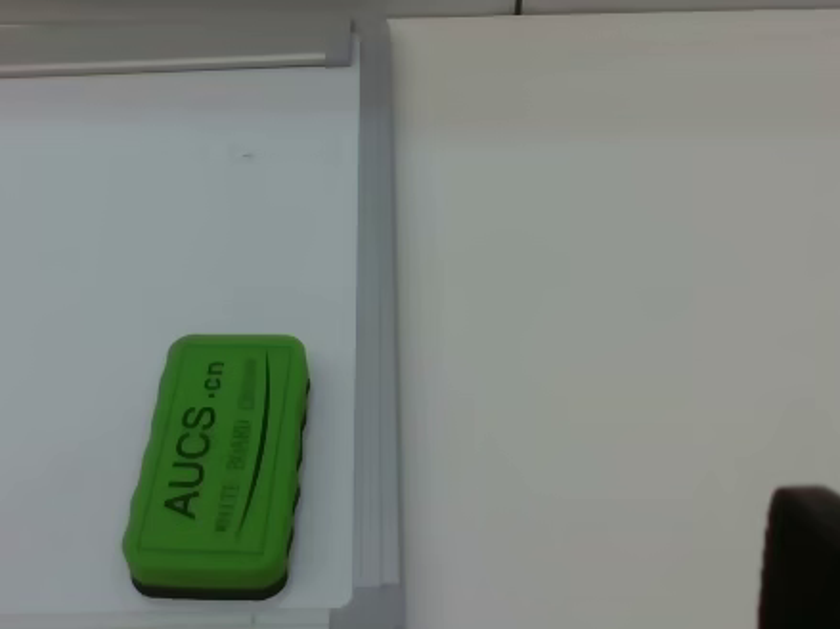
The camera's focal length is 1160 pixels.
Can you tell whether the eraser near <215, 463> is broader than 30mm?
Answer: Yes.
